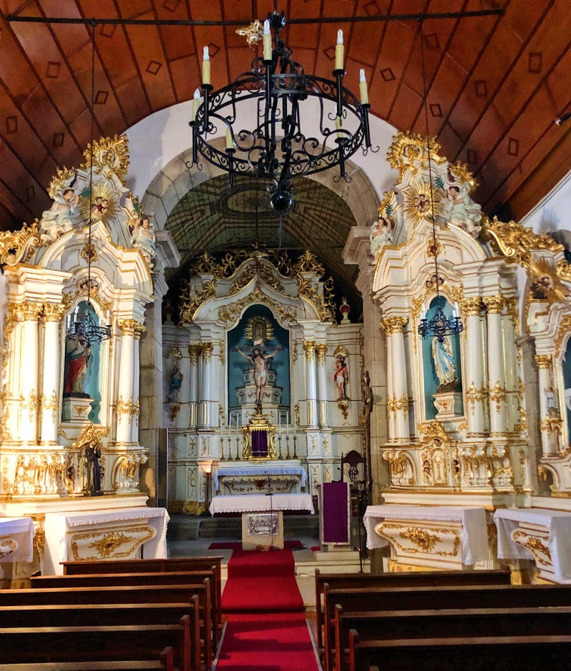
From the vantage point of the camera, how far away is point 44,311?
870 centimetres

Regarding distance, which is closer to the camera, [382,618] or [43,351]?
[382,618]

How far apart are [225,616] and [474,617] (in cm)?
411

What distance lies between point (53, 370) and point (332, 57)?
19.2ft

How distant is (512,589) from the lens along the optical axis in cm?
451

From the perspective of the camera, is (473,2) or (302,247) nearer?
(473,2)

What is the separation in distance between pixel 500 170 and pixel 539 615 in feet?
22.4

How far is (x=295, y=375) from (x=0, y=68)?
9.69 m

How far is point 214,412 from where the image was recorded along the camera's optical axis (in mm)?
15602

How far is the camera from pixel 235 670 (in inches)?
211

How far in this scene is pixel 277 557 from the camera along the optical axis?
9.83 m

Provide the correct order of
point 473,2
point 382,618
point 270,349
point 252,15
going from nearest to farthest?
point 382,618
point 473,2
point 252,15
point 270,349

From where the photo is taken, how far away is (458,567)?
8.01m

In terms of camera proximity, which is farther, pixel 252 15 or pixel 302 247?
pixel 302 247

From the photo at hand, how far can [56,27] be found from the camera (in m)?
8.30

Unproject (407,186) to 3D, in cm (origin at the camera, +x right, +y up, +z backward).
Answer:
(175, 213, -984)

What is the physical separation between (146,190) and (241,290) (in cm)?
549

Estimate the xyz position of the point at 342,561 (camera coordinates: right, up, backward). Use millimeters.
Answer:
(833, -3281, -9984)

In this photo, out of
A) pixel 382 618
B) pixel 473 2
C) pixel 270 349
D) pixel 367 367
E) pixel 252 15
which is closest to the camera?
pixel 382 618

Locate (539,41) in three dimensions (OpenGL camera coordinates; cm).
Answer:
(270, 314, -733)

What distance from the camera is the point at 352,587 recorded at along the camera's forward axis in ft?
17.5

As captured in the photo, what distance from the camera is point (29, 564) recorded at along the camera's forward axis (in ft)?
25.8

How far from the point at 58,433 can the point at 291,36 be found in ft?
20.5
